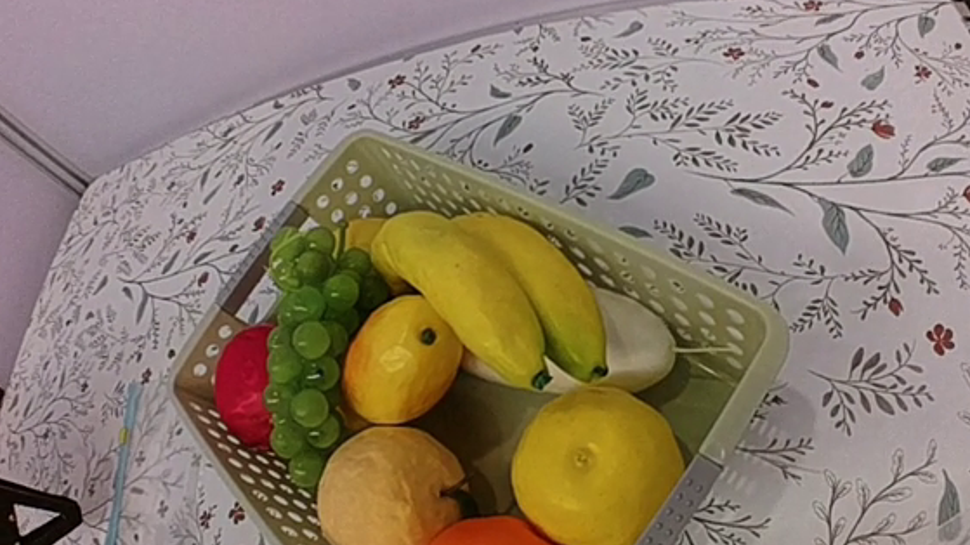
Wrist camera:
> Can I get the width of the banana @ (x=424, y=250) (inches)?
1.2
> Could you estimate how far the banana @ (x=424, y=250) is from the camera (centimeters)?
24.8
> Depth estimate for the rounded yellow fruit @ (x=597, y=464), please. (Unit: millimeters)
230
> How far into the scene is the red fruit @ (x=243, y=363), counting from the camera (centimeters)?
30.4
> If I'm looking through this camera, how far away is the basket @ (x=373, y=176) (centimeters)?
36.5
